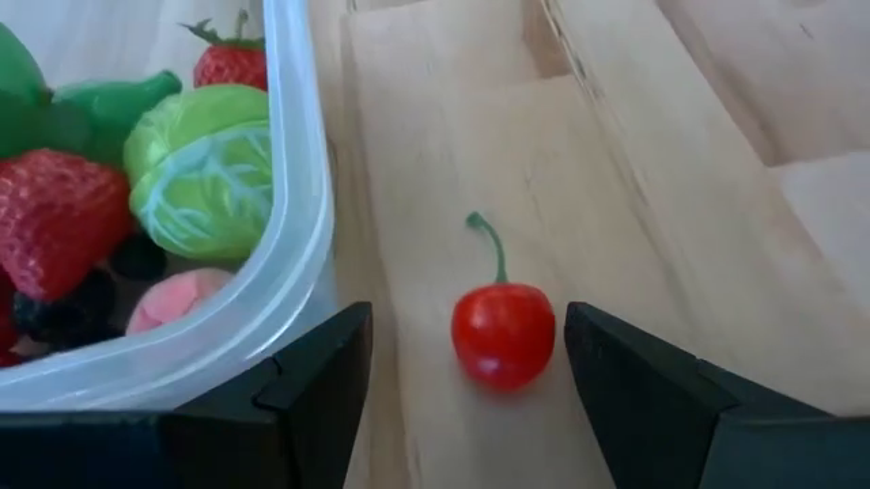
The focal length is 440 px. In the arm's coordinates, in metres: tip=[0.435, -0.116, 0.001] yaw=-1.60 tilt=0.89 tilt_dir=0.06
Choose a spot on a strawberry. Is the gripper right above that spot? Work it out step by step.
Strawberry: at (64, 194)
Going straight down, the gripper lands at: (479, 325)
Gap right in the image ≈ -0.097 m
Gap up in the image ≈ 0.026 m
Image right, in the arm's axes = (cos(yaw), sin(yaw)) = (cos(-1.60), sin(-1.60)) = (-0.029, -1.000)
Image up, in the arm's axes = (-sin(yaw), cos(yaw)) = (1.000, -0.029)
Move = gap right × image right + gap up × image up = -0.097 × (-0.029, -1.000) + 0.026 × (1.000, -0.029) = (0.029, 0.096) m
Goal = tip + move = (0.435, -0.116) + (0.029, 0.096) = (0.464, -0.020) m
Distance to move = √(0.029² + 0.096²) = 0.100 m
Lined up (within 0.02 m)? 0.100 ≥ 0.02, so no
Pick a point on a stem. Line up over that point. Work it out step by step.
Stem: at (476, 222)
Going straight down, the gripper lands at: (479, 325)
Gap right in the image ≈ 0.001 m
Gap up in the image ≈ 0.041 m
Image right, in the arm's axes = (cos(yaw), sin(yaw)) = (cos(-1.60), sin(-1.60)) = (-0.029, -1.000)
Image up, in the arm's axes = (-sin(yaw), cos(yaw)) = (1.000, -0.029)
Move = gap right × image right + gap up × image up = 0.001 × (-0.029, -1.000) + 0.041 × (1.000, -0.029) = (0.041, -0.002) m
Goal = tip + move = (0.435, -0.116) + (0.041, -0.002) = (0.476, -0.118) m
Distance to move = √(0.041² + (-0.002)²) = 0.041 m
Lined up before moving (within 0.02 m)? 0.041 ≥ 0.02, so no
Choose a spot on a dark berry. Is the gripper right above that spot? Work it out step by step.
Dark berry: at (52, 321)
Going straight down, the gripper lands at: (479, 325)
Gap right in the image ≈ -0.104 m
Gap up in the image ≈ 0.001 m
Image right, in the arm's axes = (cos(yaw), sin(yaw)) = (cos(-1.60), sin(-1.60)) = (-0.029, -1.000)
Image up, in the arm's axes = (-sin(yaw), cos(yaw)) = (1.000, -0.029)
Move = gap right × image right + gap up × image up = -0.104 × (-0.029, -1.000) + 0.001 × (1.000, -0.029) = (0.004, 0.104) m
Goal = tip + move = (0.435, -0.116) + (0.004, 0.104) = (0.439, -0.012) m
Distance to move = √(0.004² + 0.104²) = 0.104 m
Lined up (within 0.02 m)? 0.104 ≥ 0.02, so no
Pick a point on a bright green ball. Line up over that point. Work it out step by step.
Bright green ball: at (197, 148)
Going straight down, the gripper lands at: (479, 325)
Gap right in the image ≈ -0.065 m
Gap up in the image ≈ 0.036 m
Image right, in the arm's axes = (cos(yaw), sin(yaw)) = (cos(-1.60), sin(-1.60)) = (-0.029, -1.000)
Image up, in the arm's axes = (-sin(yaw), cos(yaw)) = (1.000, -0.029)
Move = gap right × image right + gap up × image up = -0.065 × (-0.029, -1.000) + 0.036 × (1.000, -0.029) = (0.038, 0.064) m
Goal = tip + move = (0.435, -0.116) + (0.038, 0.064) = (0.473, -0.052) m
Distance to move = √(0.038² + 0.064²) = 0.074 m
Lined up before moving (within 0.02 m)? 0.074 ≥ 0.02, so no
